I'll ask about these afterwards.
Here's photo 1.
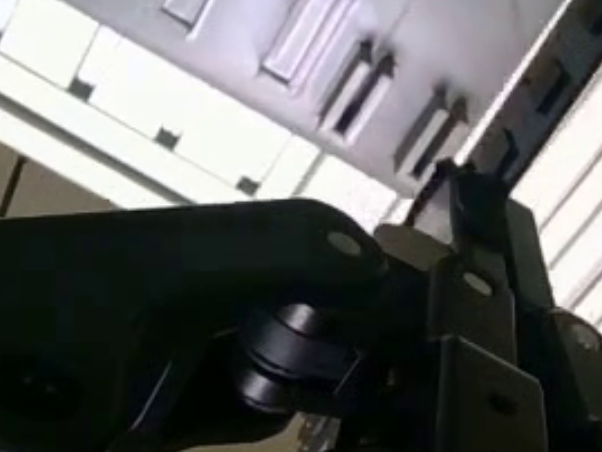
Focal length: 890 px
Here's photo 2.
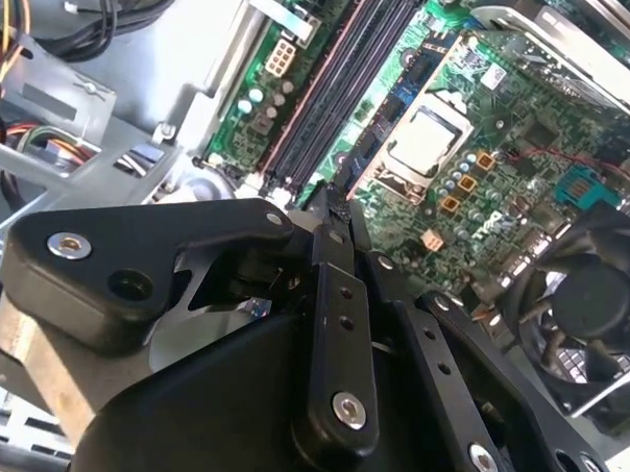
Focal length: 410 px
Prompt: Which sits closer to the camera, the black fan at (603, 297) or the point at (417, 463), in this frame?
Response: the point at (417, 463)

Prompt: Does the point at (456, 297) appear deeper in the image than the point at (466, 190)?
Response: yes

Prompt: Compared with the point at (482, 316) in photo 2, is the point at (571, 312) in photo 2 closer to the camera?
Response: yes

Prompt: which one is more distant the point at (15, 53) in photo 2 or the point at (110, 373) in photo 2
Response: the point at (15, 53) in photo 2

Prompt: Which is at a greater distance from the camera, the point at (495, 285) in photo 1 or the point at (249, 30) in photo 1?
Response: the point at (249, 30) in photo 1

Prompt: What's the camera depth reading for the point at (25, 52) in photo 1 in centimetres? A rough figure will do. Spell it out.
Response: thirty-nine centimetres

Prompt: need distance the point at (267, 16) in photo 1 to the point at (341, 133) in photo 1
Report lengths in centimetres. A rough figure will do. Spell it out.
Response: six centimetres

